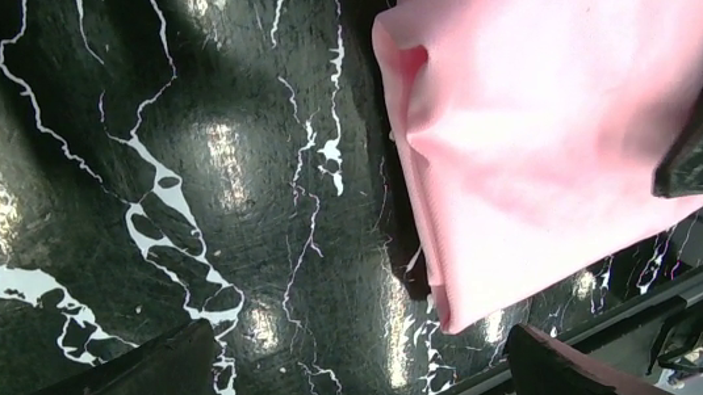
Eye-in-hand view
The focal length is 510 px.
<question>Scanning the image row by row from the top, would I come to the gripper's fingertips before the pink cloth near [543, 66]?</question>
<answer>no</answer>
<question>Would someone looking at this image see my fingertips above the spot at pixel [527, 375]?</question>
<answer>yes</answer>
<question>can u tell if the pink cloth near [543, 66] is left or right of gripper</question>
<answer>right</answer>
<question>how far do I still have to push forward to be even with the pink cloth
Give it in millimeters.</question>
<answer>104</answer>
